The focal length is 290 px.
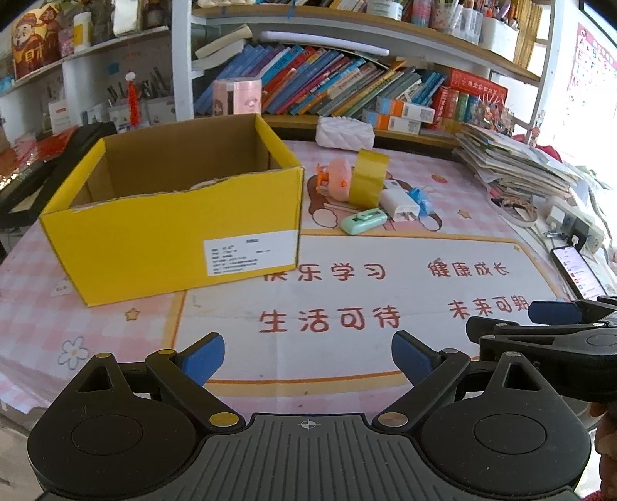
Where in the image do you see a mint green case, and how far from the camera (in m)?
[363,221], 0.365 m

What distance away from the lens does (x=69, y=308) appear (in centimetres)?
23.3

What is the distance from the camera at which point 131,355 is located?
8.32 inches

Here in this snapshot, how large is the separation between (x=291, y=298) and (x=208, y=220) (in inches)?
4.30

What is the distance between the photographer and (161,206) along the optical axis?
20.4 centimetres

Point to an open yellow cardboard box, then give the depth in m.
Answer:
[174,231], 0.224 m

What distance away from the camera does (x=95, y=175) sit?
282 mm

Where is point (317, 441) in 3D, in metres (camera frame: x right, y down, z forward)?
(0.001, 0.038, 0.054)

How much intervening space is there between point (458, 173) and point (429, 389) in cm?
66.1

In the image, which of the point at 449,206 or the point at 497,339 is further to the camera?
the point at 449,206

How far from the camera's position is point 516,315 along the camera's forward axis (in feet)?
0.93

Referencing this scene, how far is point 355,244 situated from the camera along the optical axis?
0.35 metres

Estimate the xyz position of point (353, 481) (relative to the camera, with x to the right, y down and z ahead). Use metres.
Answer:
(0.008, 0.040, 0.042)

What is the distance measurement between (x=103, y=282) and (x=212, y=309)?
116 millimetres

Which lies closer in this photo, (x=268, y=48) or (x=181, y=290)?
(x=181, y=290)

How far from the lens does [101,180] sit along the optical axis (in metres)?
0.30

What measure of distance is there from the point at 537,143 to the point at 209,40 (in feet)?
3.56

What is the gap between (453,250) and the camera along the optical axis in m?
0.36

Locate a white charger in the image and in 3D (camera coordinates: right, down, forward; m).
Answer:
[399,204], at (0.126, -0.086, 0.386)

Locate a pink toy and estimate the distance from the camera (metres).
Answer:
(338, 183), 0.393 metres

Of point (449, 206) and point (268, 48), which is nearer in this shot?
point (449, 206)
